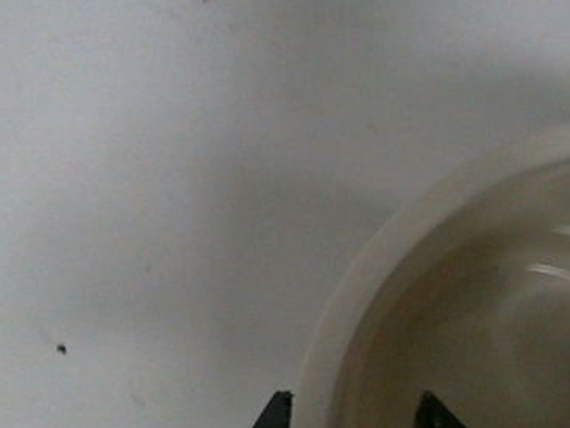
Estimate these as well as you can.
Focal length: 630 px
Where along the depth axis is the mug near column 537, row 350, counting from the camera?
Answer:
5.7 in
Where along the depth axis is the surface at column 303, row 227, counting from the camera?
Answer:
6.8 in
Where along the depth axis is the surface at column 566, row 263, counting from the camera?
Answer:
5.6 in
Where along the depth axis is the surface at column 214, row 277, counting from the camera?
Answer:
6.9 in
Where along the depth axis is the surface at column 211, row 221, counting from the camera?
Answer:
7.0 in
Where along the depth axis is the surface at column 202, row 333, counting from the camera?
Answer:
6.8 in
